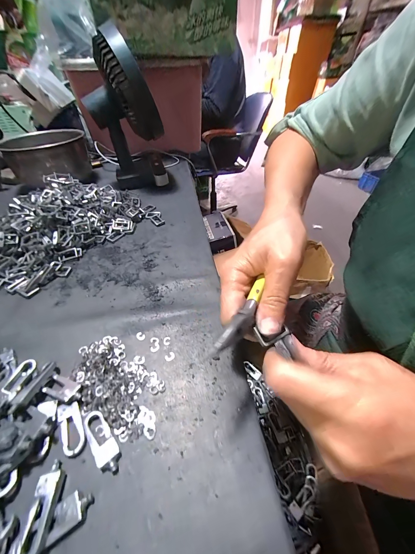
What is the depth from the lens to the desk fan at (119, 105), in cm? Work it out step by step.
Edges: (98, 29), (167, 185)
Physical size across the line of sight ≈ 34.1 cm
Apparent size = √((167 − 98)² + (185 − 29)²) = 171 px
Focal length ≈ 220 px
Distance from the camera = focal length × physical size / apparent size = 220 × 34.1 / 171 = 43.9 cm
